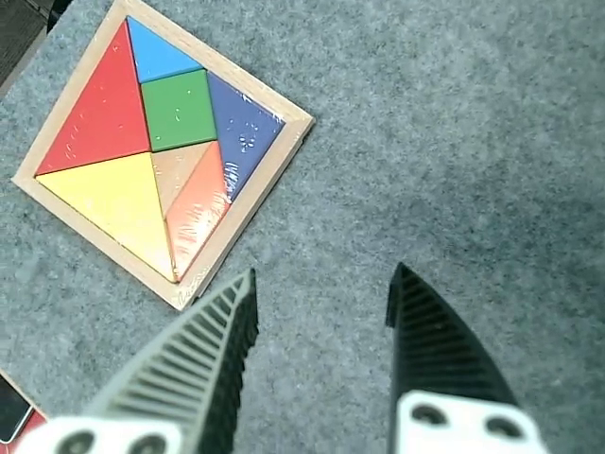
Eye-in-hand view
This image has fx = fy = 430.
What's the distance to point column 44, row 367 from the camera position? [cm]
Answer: Point column 44, row 367 lies at roughly 23.8 centimetres from the camera.
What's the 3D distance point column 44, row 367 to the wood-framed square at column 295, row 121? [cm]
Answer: The distance of point column 44, row 367 from the wood-framed square at column 295, row 121 is about 19.3 centimetres.
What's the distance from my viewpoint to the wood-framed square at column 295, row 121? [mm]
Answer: The wood-framed square at column 295, row 121 has a depth from the camera of 203 millimetres.
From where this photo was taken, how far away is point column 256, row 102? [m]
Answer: Point column 256, row 102 sits 0.206 metres from the camera.
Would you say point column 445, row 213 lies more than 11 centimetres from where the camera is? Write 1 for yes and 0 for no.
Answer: 1
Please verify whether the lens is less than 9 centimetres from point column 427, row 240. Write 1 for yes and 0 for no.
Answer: 0
